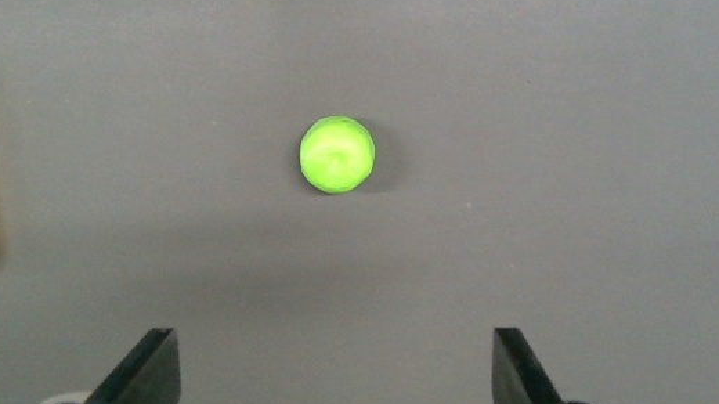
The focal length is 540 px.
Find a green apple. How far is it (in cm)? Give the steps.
Location: (336, 154)
Edges: (337, 115), (337, 194)
Size in the image = 194 − 115 = 79 px
True size ≈ 7.9 cm
Depth = focal length × true size ÷ size in the image = 540 × 7.9 ÷ 79 = 54.0 cm
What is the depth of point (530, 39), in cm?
55.9
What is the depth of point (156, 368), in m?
0.136
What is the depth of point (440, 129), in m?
0.579
